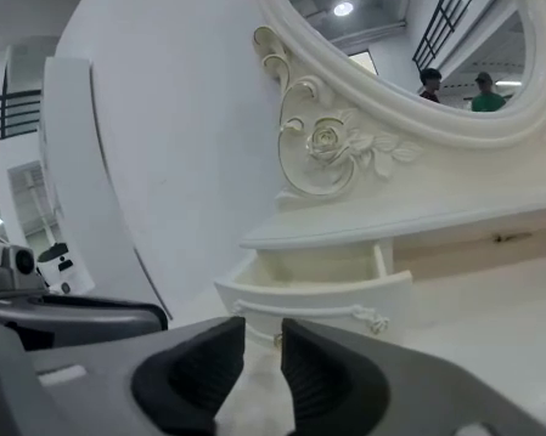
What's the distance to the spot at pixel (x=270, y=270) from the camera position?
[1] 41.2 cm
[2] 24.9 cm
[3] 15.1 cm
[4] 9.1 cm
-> 2
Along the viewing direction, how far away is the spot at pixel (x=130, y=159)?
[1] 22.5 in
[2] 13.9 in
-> 1
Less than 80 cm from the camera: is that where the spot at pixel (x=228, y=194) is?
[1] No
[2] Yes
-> 2
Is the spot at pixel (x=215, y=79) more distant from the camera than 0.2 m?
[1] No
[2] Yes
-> 2
